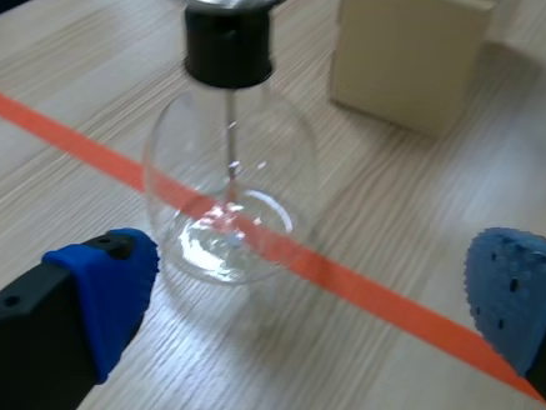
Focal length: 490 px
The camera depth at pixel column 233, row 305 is 10 in.
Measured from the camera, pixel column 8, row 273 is 11 in away.
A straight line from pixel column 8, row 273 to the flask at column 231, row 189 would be 6 in long.
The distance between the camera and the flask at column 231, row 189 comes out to 9 in.
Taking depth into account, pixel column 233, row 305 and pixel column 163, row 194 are 3 in apart.
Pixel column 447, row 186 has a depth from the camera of 13 in.
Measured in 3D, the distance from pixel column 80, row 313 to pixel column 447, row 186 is 11 in.
